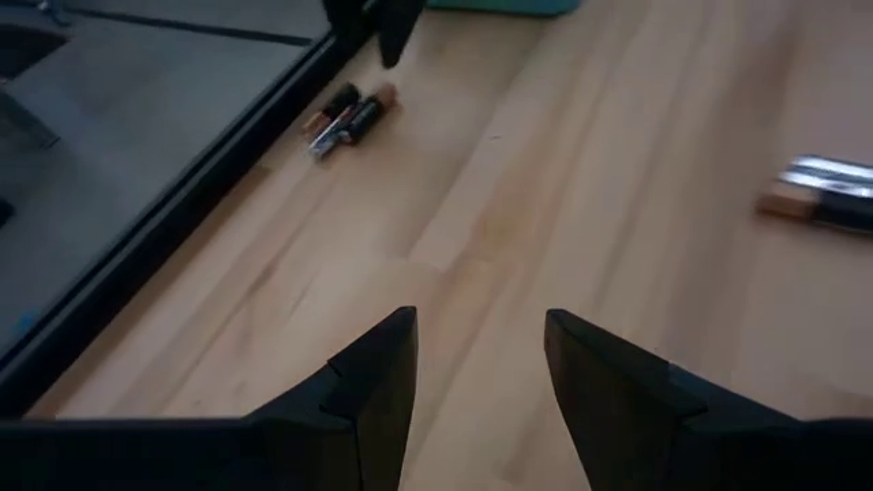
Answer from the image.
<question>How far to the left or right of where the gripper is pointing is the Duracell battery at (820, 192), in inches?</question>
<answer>Right: 5.9in.</answer>
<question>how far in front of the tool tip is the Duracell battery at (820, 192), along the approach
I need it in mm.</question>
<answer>Approximately 84mm.</answer>
